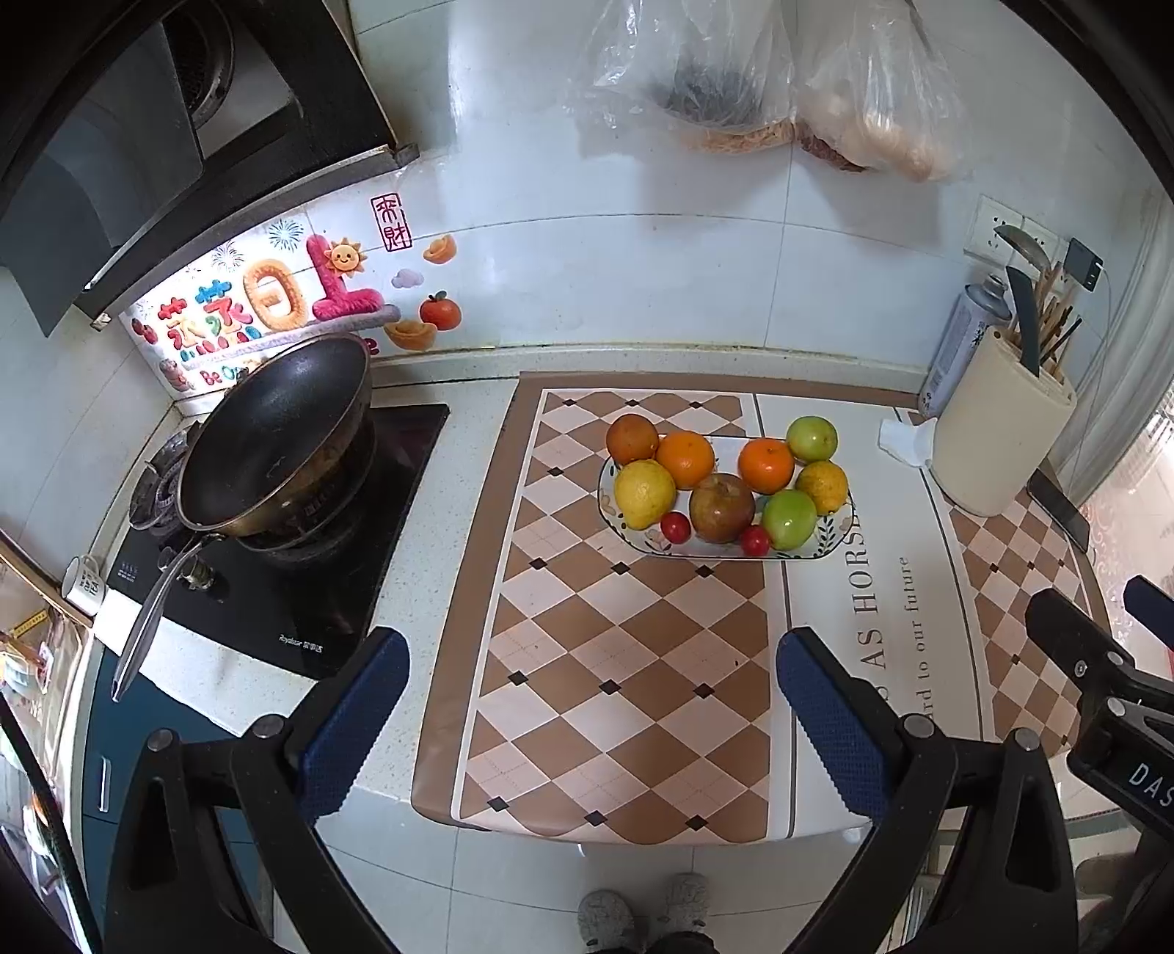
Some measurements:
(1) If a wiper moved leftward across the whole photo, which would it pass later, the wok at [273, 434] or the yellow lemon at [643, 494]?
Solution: The wok
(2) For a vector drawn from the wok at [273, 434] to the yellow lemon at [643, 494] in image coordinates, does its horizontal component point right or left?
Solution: Right
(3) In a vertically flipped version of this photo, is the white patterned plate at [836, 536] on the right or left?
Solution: Right
